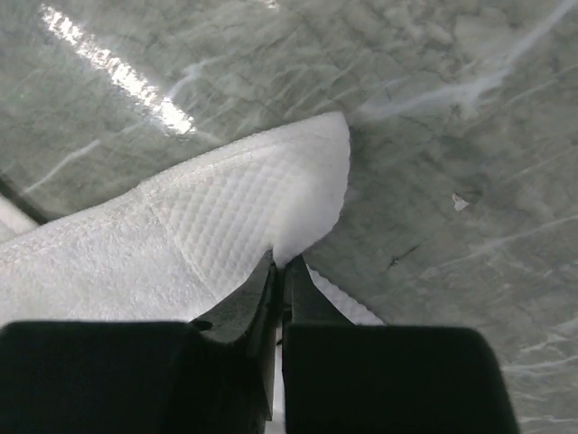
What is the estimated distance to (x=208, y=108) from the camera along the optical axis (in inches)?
4.85

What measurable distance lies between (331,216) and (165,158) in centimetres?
6.6

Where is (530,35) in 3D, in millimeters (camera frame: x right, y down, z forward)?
(76, -58, 114)

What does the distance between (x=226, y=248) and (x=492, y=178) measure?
108mm

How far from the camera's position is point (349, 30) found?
0.113m

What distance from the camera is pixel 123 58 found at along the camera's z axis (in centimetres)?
11.6

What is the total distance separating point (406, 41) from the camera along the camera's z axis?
0.374ft

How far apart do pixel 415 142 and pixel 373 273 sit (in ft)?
0.193

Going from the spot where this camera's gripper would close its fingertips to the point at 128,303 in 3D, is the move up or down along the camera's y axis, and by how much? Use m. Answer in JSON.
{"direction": "down", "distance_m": 0.021}

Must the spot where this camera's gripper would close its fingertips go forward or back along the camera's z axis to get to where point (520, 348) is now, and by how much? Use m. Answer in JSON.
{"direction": "forward", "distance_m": 0.026}

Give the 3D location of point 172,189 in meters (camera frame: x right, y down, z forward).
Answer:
(-0.047, -0.010, 0.133)

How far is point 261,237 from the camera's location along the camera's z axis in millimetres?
141

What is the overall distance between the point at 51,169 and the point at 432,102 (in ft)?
0.465

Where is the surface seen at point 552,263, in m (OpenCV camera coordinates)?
(0.112, 0.021, 0.153)

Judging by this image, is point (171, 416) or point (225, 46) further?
point (225, 46)

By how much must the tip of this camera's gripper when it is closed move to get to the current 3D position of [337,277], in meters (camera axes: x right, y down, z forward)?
(0.023, 0.008, 0.006)

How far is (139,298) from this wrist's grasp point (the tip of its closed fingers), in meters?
0.067

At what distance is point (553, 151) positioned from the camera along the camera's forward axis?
13.1 cm

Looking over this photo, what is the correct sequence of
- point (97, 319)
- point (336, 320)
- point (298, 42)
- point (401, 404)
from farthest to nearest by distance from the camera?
point (97, 319), point (298, 42), point (336, 320), point (401, 404)

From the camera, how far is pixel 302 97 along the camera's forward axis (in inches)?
4.80

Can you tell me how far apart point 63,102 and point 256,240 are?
84mm

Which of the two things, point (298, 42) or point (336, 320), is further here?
point (298, 42)

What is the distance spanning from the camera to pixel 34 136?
0.127 metres

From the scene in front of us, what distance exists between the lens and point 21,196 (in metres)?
0.138

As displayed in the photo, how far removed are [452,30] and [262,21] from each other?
6.1cm

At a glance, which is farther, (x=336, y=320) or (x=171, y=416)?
(x=336, y=320)

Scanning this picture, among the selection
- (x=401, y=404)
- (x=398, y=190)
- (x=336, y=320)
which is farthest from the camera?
(x=398, y=190)
